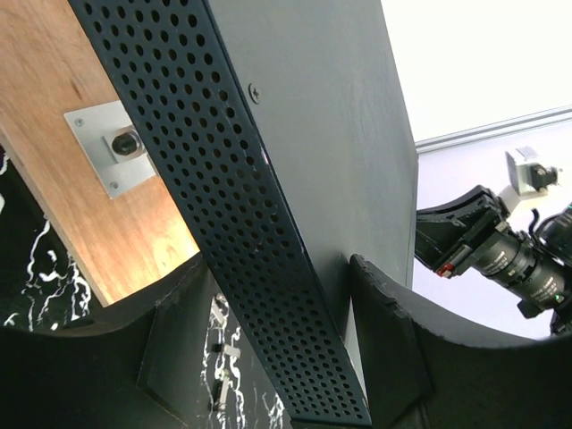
The surface at (114,221) is less than 270 millimeters from camera, true?
Nope
depth of the surface at (258,113)
Give it in millimeters. Roughly is fine.
~100 millimeters
Distance from camera to the surface at (137,252) minus distance to the surface at (247,181): what is it in millimeters? Roughly is fine.
~310 millimeters
between the surface at (268,175) and the surface at (389,250) which is further from camera
The surface at (389,250)
What depth does the camera see the surface at (35,121) at in millimeters? Roughly is fine.
~332 millimeters
what's the real distance the surface at (114,221) to the surface at (268,175)
Give it in millimeters. Roughly is fine.
~349 millimeters
